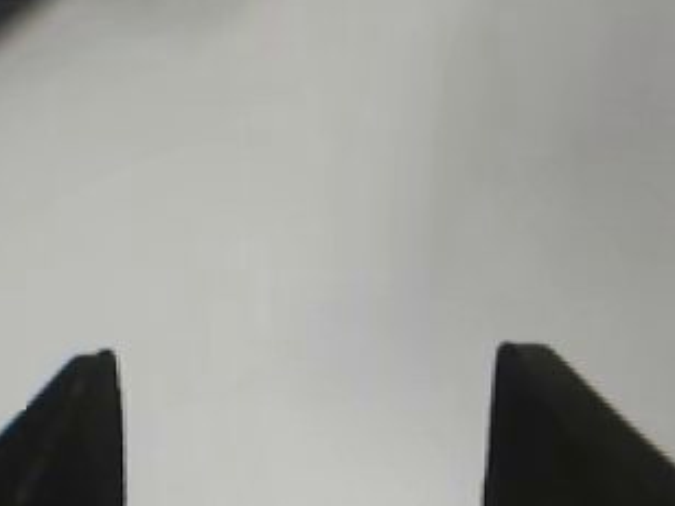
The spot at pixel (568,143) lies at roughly 36.3 centimeters from the camera.
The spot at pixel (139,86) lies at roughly 38.2 centimeters from the camera.
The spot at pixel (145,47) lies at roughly 38.4 centimeters from the camera.
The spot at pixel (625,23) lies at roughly 36.6 centimeters from the camera.
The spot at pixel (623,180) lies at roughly 35.9 centimeters from the camera.
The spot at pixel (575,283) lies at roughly 35.6 centimeters from the camera.
